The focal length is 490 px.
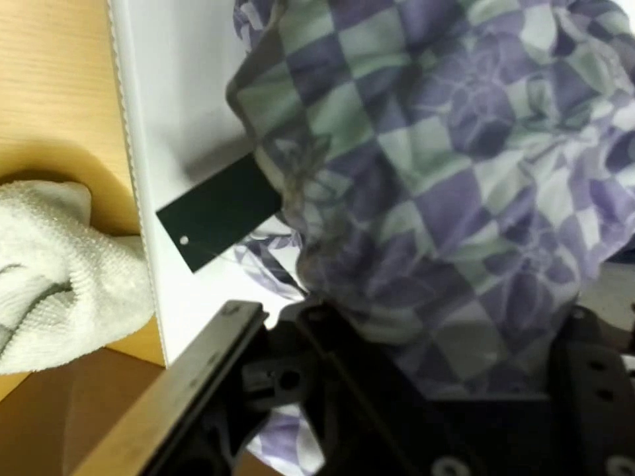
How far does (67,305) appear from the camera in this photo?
0.383 metres

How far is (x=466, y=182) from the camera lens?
0.106m

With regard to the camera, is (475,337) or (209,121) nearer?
(475,337)

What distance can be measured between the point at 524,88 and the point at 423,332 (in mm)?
60

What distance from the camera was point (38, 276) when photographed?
404 millimetres

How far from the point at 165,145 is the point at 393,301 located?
0.151 m

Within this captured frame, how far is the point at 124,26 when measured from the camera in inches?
7.44

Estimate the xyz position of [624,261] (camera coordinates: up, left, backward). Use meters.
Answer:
(-0.030, -0.391, -0.603)

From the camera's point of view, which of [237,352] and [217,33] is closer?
[237,352]

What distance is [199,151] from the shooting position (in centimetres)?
22.8

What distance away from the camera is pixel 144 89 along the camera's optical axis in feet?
0.672

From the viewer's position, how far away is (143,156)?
222 millimetres

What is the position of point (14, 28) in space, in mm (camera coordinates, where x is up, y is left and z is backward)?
(136, 196, -325)

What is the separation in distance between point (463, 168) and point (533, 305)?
0.113 ft

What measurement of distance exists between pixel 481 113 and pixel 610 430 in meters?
0.068

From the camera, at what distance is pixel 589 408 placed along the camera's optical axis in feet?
0.266

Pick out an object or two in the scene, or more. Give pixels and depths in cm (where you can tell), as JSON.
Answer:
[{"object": "dark tag", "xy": [219, 211], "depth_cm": 22.5}, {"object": "shirt", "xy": [458, 164]}]

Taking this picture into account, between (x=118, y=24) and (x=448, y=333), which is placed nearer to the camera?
(x=448, y=333)
